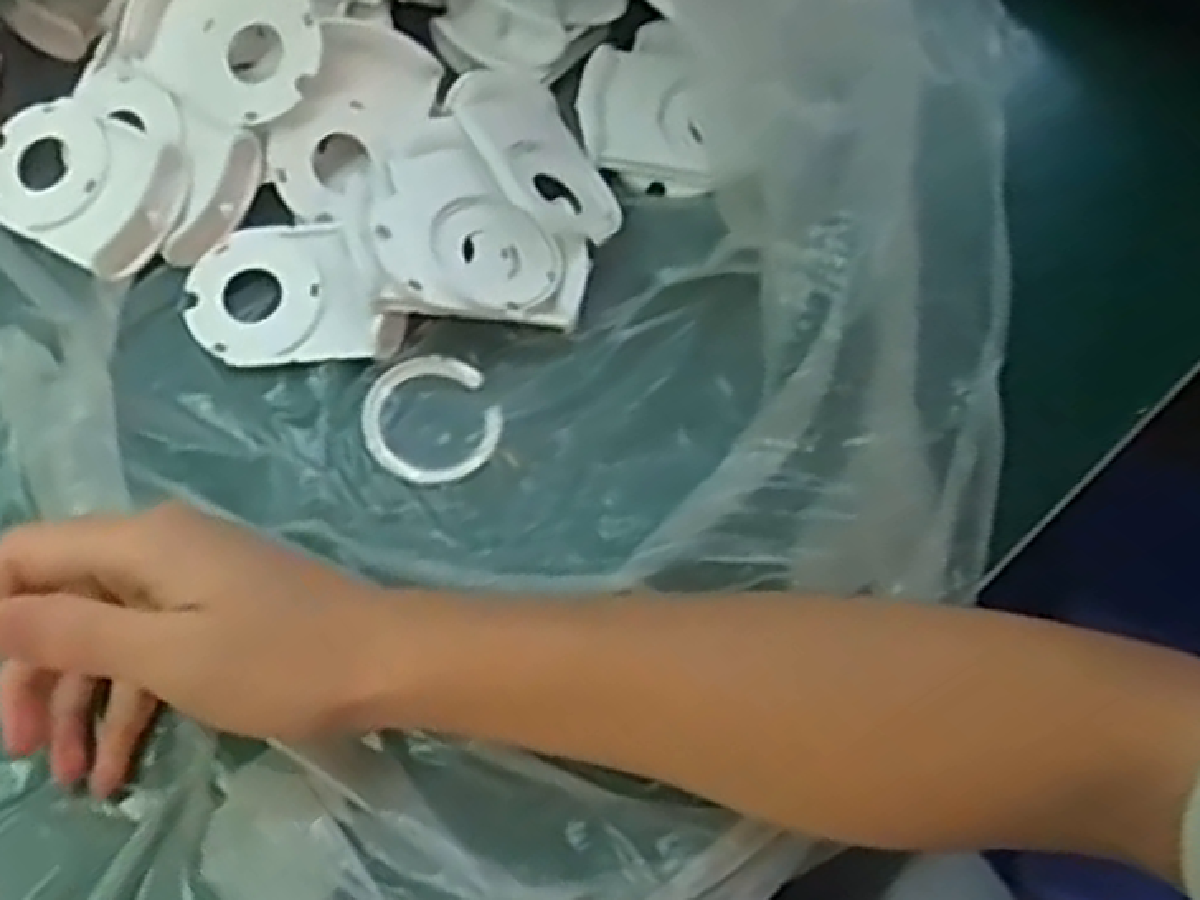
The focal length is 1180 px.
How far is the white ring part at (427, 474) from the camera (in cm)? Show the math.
Opposite edges: (360, 419), (505, 419)
True size: about 5.3 cm
Apparent size = 505 - 360 = 145 px
Distance from the camera = focal length * true size / apparent size = 1180 * 5.3 / 145 = 43.1 cm
